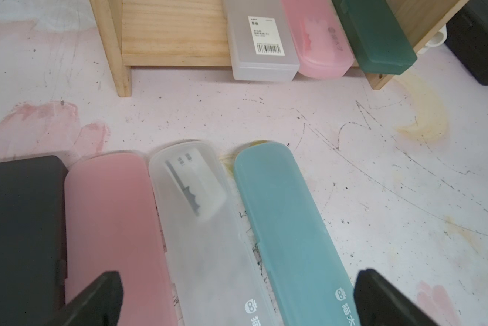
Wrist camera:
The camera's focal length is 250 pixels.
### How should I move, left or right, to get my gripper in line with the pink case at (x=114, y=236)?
left

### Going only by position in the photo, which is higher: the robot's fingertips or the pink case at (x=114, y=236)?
the pink case at (x=114, y=236)

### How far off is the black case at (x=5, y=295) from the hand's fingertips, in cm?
20.2 cm

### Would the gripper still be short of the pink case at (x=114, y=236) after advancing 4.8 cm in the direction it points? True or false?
true

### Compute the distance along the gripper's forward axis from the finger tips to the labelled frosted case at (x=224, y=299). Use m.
0.077 m

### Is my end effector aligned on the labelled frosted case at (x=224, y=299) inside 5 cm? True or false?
false

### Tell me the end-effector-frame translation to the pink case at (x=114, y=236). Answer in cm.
left: 11.1 cm / down: 8.2 cm / forward: 10.1 cm

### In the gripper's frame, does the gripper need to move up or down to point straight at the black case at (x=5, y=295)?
down

